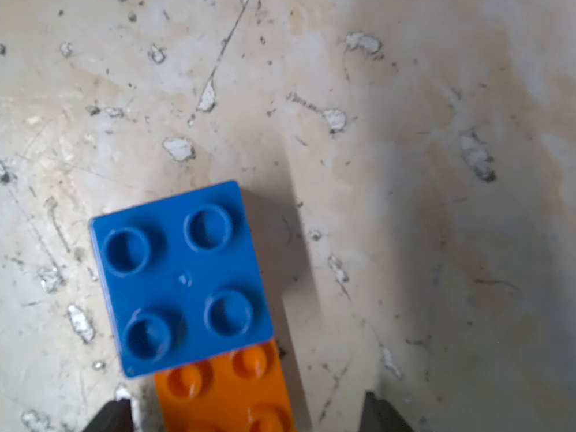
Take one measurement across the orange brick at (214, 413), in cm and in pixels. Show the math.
Actual span ≈ 3.0 cm
Endpoints: (166, 428), (288, 392)
Apparent span = sqrt((288 - 166)^2 + (428 - 392)^2) = 127 px
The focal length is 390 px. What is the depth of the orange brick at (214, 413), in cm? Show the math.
Depth = focal length * actual span / apparent span = 390 * 3.0 / 127 = 9.2 cm
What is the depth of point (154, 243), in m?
0.087
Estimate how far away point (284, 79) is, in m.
0.108
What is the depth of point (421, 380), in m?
0.106
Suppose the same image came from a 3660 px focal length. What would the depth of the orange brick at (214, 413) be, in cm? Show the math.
Depth = focal length * actual span / apparent span = 3660 * 3.0 / 127 = 86.5 cm
